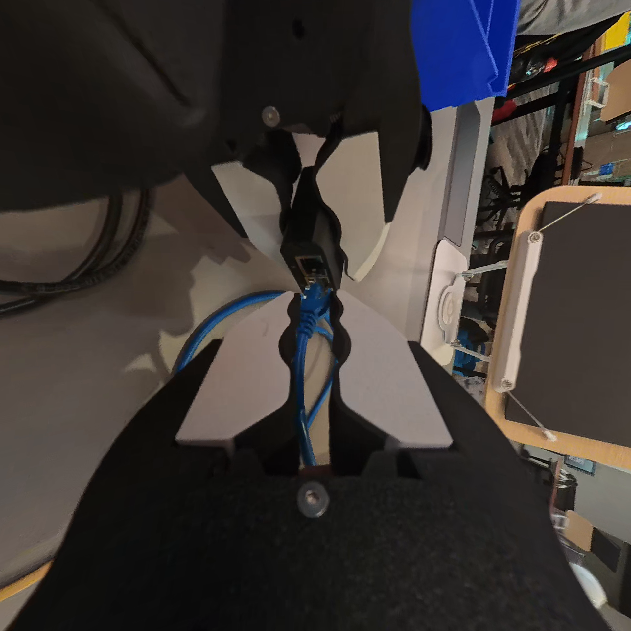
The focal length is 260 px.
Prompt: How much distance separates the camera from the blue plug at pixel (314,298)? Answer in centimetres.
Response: 13.6 centimetres

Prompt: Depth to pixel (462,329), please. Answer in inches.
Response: 79.2 inches

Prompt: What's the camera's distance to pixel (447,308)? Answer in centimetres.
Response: 50.0 centimetres

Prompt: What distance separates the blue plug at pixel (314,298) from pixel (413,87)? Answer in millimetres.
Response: 88 millimetres

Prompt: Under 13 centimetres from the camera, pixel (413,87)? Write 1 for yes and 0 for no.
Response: 1

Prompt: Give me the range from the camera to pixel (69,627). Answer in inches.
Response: 1.4 inches

